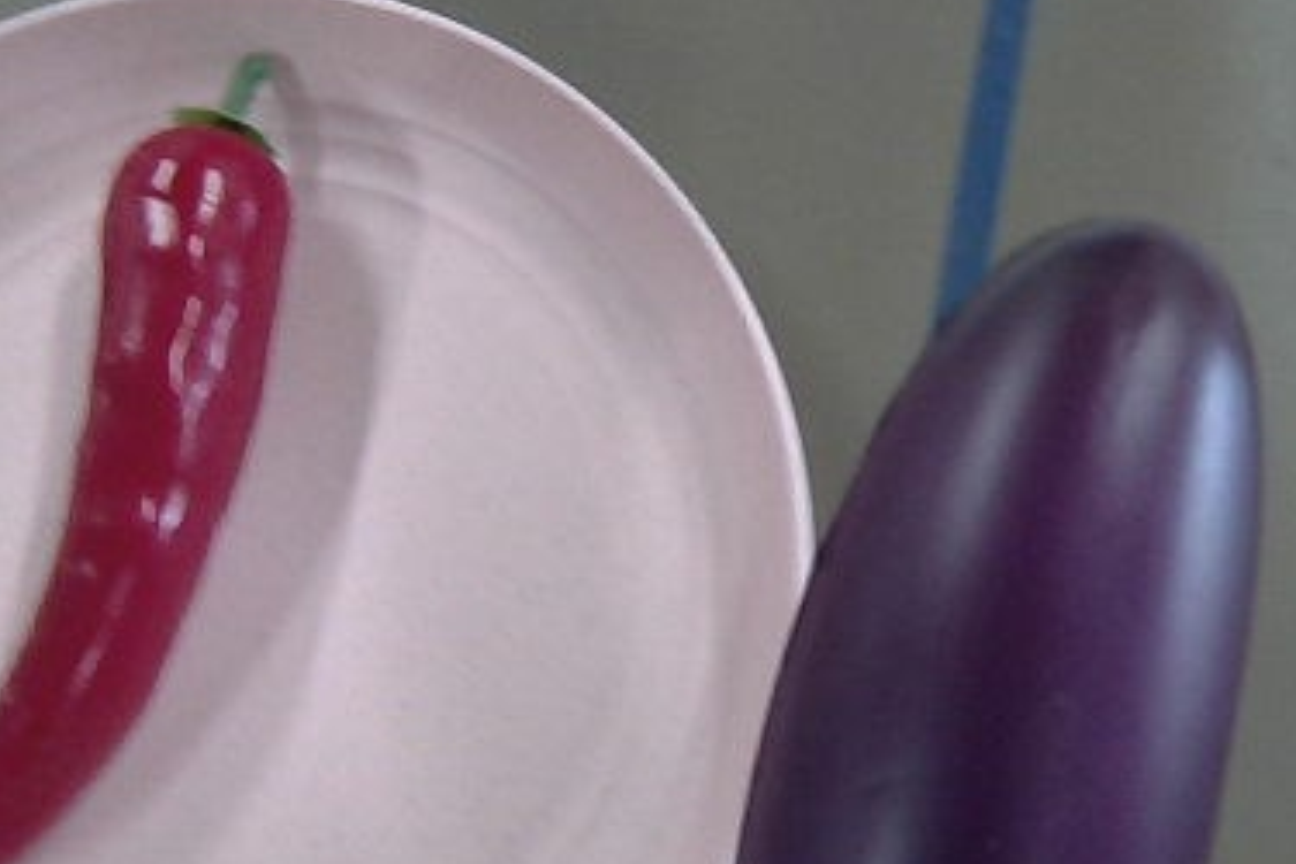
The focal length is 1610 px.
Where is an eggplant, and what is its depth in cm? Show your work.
Position in the image: (1003, 737)
Edges: (780, 684), (1228, 745)
Size in the image = √((1228 - 780)² + (745 - 684)²) = 452 px
Real size ≈ 3.7 cm
Distance = focal length · real size / size in the image = 1610 · 3.7 / 452 = 13.2 cm
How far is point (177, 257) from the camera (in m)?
0.30
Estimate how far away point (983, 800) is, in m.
0.12
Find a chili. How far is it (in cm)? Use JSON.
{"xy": [139, 457], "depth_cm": 29.8}
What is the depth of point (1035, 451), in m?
0.13
